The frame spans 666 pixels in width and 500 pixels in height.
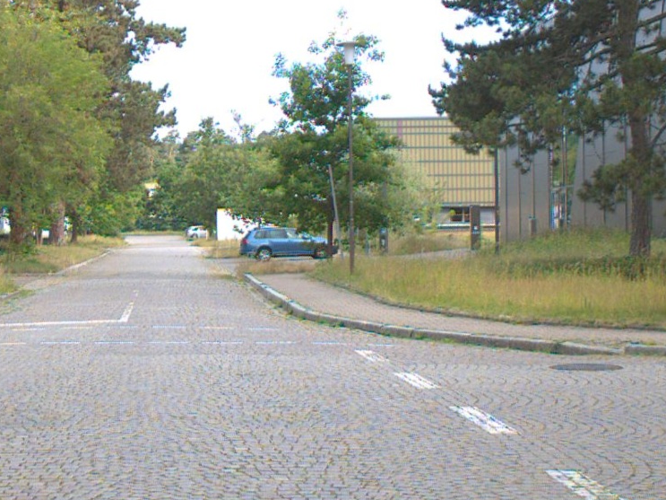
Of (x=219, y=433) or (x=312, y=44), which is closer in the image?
(x=219, y=433)

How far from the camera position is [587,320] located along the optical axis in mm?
21573

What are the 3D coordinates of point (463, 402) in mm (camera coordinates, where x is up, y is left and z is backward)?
(-1193, -1064, -12231)

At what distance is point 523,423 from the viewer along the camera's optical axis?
1098 cm

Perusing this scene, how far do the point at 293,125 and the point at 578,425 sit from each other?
36721 millimetres

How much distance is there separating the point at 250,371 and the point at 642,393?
4.06 metres

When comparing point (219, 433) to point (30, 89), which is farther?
point (30, 89)

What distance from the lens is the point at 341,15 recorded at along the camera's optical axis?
46970 millimetres

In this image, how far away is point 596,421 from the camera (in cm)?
1121

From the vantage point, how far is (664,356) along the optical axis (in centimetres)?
1785

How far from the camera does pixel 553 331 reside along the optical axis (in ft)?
68.8

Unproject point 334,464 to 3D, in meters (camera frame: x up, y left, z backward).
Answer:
(-1.26, 0.00, -9.08)

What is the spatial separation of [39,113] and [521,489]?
128 feet

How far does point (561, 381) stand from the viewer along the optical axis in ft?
46.1

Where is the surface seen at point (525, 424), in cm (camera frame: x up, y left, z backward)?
(-122, -141, -1104)

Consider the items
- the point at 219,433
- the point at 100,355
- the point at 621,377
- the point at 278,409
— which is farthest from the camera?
the point at 100,355

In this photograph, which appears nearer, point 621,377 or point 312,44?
point 621,377

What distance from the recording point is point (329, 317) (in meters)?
24.4

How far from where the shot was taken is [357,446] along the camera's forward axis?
9.85 metres

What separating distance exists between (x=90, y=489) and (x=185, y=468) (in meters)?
0.85

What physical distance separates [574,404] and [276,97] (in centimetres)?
3668

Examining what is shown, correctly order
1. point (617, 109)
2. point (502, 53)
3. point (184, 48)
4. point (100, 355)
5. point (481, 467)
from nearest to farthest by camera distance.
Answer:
1. point (481, 467)
2. point (100, 355)
3. point (617, 109)
4. point (502, 53)
5. point (184, 48)

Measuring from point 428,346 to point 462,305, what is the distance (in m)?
5.36
